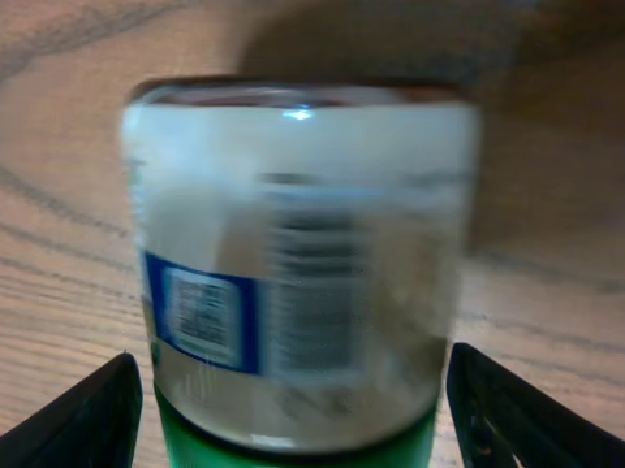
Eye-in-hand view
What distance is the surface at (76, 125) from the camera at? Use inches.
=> About 5.1 in from the camera.
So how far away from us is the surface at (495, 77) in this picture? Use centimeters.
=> Roughly 10.7 cm.
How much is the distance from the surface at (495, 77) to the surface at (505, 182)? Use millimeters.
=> Just about 27 mm.
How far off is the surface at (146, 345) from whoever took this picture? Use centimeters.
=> 15.3 cm from the camera.
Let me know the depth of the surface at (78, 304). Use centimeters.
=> The surface at (78, 304) sits about 15.3 cm away.
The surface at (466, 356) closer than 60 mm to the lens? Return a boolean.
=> false
